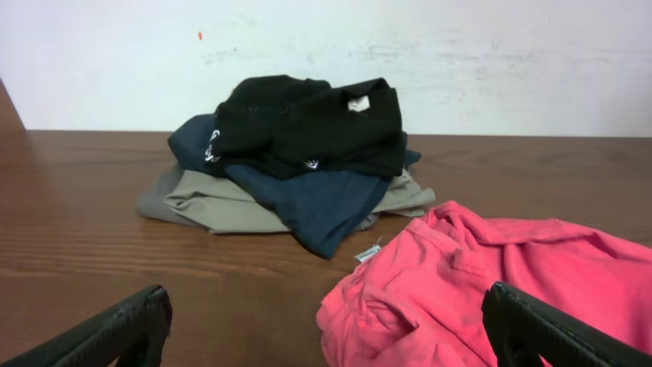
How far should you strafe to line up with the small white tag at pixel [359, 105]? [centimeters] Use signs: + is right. 3.9
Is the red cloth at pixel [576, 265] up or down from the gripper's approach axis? down
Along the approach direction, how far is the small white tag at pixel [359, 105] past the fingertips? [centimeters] 35.2
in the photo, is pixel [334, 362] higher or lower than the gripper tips lower
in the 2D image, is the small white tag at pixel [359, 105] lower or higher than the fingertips higher
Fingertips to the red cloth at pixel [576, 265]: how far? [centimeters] 32.7
